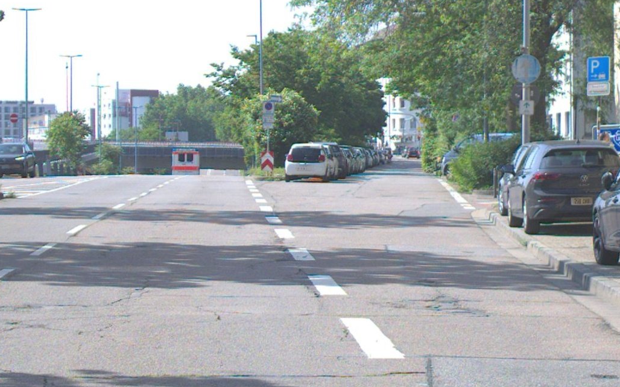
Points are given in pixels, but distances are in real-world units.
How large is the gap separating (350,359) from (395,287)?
274 inches

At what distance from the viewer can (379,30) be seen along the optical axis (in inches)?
2381

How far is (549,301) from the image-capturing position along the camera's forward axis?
1986 cm

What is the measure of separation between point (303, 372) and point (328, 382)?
0.63 metres

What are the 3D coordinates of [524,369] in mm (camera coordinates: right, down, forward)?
(1438, 1174, 13904)

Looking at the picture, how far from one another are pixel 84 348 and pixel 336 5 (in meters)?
51.3

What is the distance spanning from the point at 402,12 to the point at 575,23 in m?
5.77

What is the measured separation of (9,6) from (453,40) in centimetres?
2996

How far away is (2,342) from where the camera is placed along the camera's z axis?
50.1 feet

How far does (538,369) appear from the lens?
1394 centimetres

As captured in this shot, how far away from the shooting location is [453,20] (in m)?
73.9

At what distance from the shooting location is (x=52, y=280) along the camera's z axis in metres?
21.1

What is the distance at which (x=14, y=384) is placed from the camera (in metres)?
12.5

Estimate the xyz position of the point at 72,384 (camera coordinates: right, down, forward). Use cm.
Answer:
(-145, 115, 1257)

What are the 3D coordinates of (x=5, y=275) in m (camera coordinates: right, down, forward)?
(-3.21, 0.86, 21.76)

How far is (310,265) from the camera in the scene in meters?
24.9

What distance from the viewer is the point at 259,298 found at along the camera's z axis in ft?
64.8
